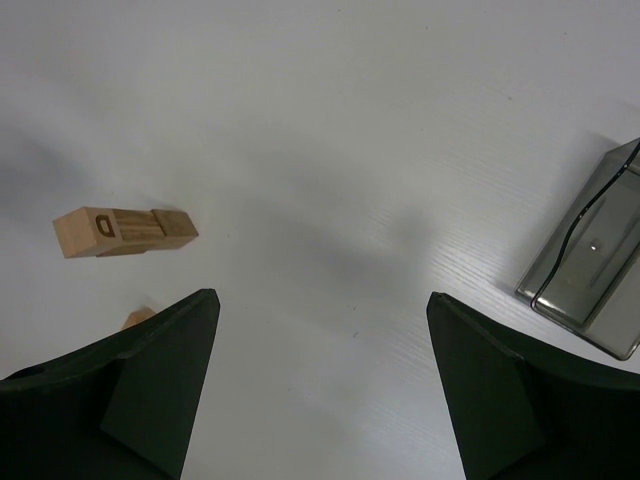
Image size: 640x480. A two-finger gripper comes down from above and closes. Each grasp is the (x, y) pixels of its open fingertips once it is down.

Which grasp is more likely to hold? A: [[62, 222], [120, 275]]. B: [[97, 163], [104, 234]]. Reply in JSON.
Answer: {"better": "A", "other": "finger_hits_object"}

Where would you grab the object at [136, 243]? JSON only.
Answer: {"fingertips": [[95, 187], [113, 279]]}

